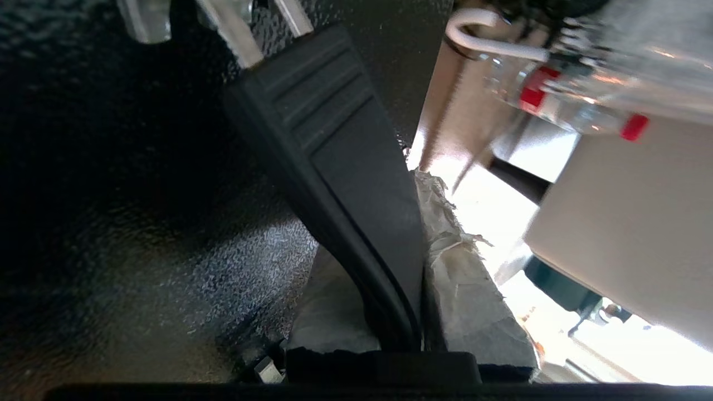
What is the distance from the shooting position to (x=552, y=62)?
1.232 ft

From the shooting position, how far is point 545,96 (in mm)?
446

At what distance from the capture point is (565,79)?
0.38 meters

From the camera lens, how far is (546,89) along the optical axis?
423mm
